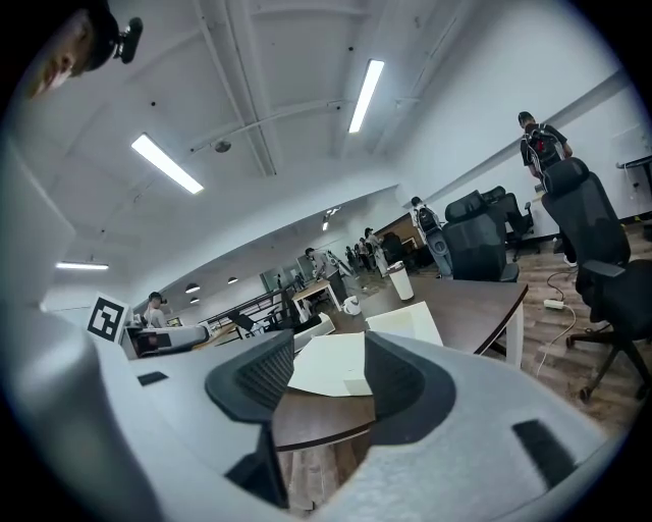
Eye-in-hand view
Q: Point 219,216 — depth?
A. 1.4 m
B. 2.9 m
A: B
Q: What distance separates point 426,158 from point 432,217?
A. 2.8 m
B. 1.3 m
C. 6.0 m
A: B
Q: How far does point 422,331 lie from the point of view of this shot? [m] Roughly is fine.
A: 0.4 m.
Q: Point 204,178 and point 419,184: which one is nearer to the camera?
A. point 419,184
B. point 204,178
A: B
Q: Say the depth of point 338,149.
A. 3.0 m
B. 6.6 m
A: A
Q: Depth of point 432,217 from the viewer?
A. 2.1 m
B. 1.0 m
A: A
